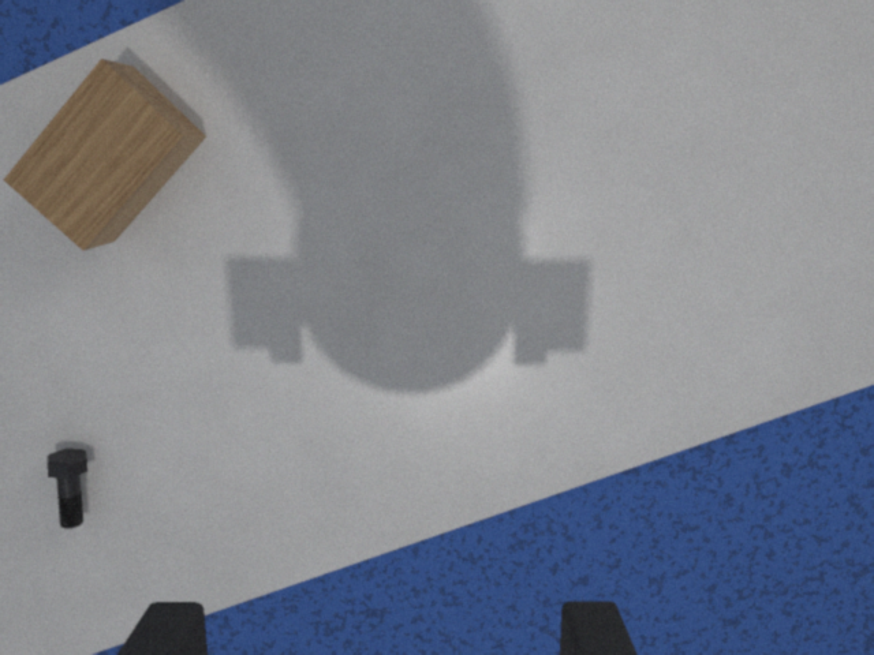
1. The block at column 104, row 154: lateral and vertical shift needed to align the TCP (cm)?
Left 8.8 centimetres, up 9.4 centimetres
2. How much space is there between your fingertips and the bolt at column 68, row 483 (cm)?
16.2 centimetres
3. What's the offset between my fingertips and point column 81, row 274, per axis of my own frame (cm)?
Left 11.1 centimetres, up 5.5 centimetres, forward 11.3 centimetres
